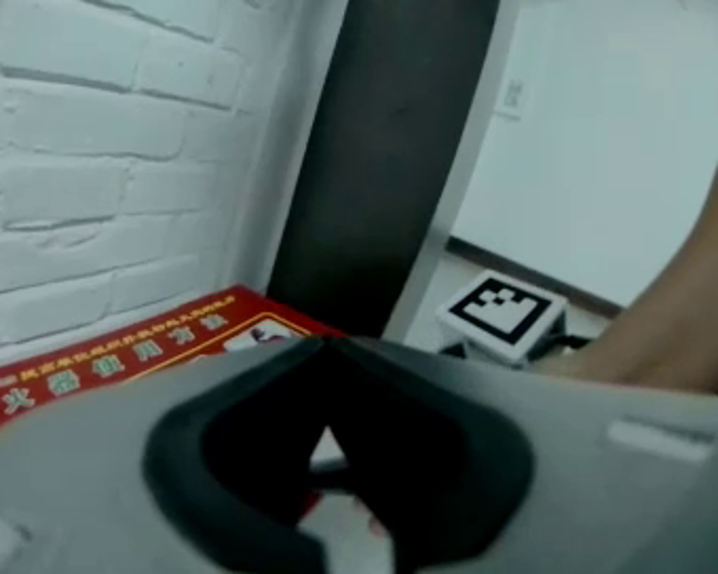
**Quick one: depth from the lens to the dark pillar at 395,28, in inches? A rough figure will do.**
13

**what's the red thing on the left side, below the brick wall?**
a red sign with chinese writing

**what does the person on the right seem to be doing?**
holding a device with a square marker

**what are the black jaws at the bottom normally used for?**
gripping and picking things up

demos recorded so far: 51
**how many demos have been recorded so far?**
51 demos have been recorded so far.

